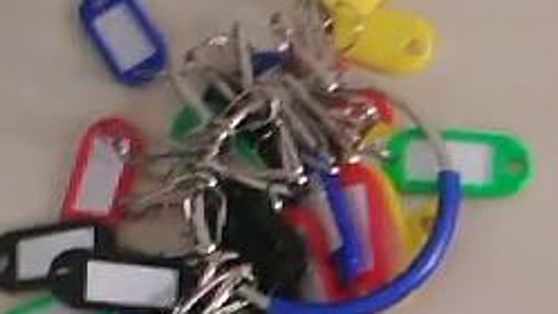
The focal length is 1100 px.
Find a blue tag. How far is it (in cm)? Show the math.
Pixel: (133, 48)
Edge pixels: (97, 50), (150, 16)
Apparent size = √((150 - 97)² + (50 - 16)²) = 63 px
Actual size ≈ 2.3 cm
Distance from the camera = focal length · actual size / apparent size = 1100 · 2.3 / 63 = 40.2 cm
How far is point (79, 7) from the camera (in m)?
0.414
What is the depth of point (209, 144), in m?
0.363
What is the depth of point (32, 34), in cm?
41.3
